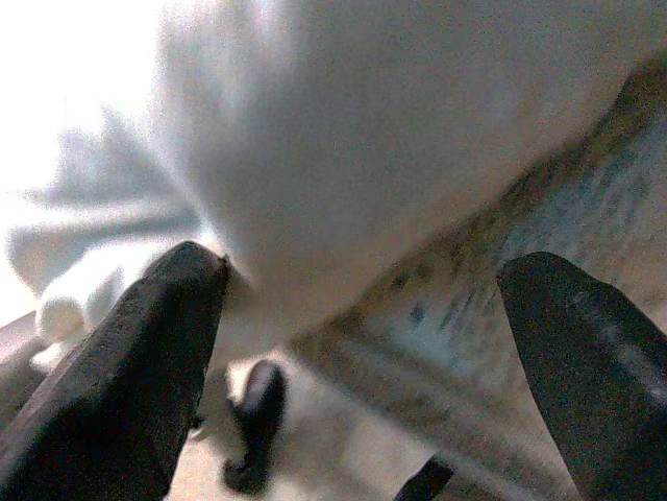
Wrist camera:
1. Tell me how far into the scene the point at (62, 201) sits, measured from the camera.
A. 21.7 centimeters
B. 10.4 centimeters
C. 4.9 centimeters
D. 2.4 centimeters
B. 10.4 centimeters
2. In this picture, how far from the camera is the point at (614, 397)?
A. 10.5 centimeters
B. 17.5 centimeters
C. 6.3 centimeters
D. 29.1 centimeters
C. 6.3 centimeters
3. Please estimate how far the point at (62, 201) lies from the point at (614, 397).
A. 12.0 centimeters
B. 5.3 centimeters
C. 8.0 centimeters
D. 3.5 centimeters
A. 12.0 centimeters
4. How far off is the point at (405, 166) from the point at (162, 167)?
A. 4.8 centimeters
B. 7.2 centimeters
A. 4.8 centimeters
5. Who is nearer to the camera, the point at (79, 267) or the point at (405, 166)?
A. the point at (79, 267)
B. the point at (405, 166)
B. the point at (405, 166)
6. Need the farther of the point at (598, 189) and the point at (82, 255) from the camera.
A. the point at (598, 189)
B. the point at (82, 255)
A. the point at (598, 189)
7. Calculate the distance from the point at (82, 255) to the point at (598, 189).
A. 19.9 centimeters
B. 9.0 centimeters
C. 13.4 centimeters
A. 19.9 centimeters
